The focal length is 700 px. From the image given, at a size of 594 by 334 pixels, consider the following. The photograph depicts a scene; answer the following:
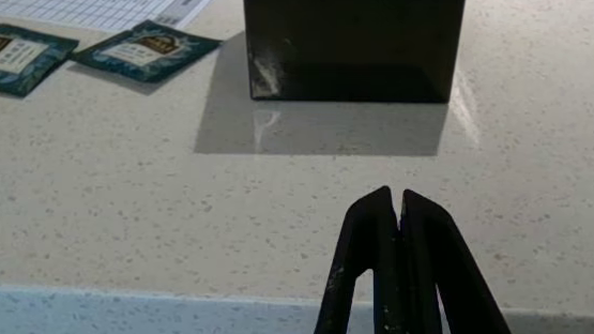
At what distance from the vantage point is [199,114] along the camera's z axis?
44.3 centimetres

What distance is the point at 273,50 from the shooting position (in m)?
0.43

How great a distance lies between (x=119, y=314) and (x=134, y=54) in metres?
0.23

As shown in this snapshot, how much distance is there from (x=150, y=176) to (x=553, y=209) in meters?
0.22

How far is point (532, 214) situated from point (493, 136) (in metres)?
0.07

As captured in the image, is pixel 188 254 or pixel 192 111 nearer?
pixel 188 254

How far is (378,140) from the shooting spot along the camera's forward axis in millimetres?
417

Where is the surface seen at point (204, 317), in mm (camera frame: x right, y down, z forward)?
(-42, 70, 319)

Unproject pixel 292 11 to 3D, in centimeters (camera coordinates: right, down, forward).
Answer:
(-0.1, -8.8, 40.9)

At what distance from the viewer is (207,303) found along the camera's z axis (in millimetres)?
318

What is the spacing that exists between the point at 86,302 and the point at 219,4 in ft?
1.04

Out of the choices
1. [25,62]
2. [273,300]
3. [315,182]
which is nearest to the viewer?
[273,300]

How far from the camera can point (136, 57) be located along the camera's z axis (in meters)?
0.49

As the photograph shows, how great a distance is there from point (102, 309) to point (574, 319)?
217mm

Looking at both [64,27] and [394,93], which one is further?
[64,27]

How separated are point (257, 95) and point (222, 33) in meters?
0.11

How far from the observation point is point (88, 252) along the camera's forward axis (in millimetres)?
344

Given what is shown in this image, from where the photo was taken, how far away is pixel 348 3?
16.01 inches

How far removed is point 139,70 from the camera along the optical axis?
0.48 meters

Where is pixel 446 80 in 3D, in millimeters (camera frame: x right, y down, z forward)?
(95, -54, 436)

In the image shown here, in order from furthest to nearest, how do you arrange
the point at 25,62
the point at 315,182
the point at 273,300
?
the point at 25,62 > the point at 315,182 > the point at 273,300

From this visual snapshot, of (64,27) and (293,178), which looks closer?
(293,178)

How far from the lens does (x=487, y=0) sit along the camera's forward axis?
0.57 metres
